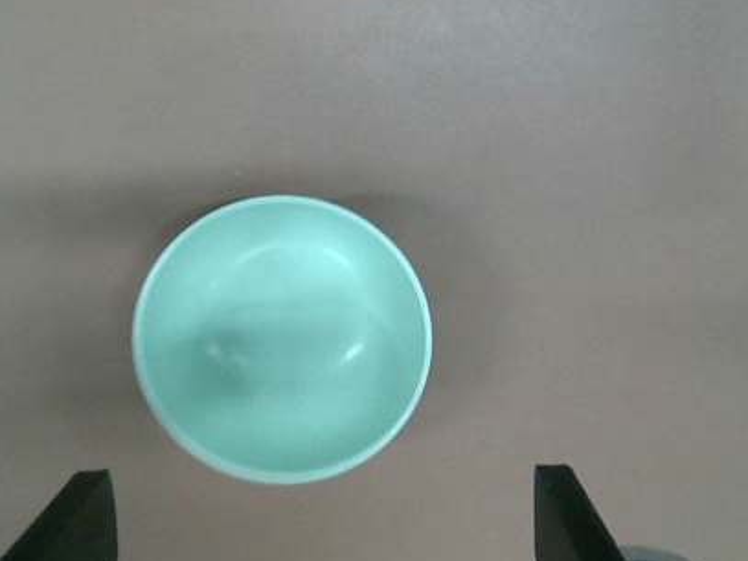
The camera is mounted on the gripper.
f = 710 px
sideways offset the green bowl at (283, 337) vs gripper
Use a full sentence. The side offset from the fingertips to the green bowl at (283, 337) works out to 3.2 cm left.
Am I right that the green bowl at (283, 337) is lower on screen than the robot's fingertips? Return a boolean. False.
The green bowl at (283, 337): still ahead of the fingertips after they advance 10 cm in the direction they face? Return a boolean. True
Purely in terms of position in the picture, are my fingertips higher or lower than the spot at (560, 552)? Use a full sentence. The fingertips are higher in the picture.
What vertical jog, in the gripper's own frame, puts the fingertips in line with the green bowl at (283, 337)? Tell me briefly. It's 2.0 cm down in the gripper's frame.
